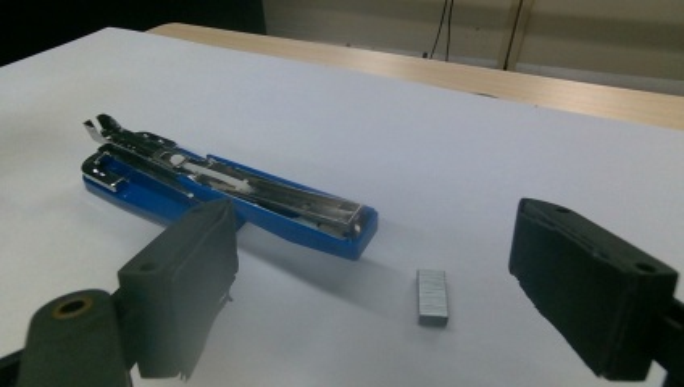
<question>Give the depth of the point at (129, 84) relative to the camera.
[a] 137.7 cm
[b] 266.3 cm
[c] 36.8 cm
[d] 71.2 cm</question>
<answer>c</answer>
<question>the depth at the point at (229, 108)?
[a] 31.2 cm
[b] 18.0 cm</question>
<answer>a</answer>
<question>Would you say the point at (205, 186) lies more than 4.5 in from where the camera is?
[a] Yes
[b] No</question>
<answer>a</answer>
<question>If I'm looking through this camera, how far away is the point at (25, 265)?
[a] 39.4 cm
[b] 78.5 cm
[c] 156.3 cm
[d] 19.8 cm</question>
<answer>d</answer>
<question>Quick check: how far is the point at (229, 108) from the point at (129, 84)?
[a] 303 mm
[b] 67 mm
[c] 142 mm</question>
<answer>c</answer>
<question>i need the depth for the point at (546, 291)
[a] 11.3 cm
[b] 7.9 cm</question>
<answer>b</answer>
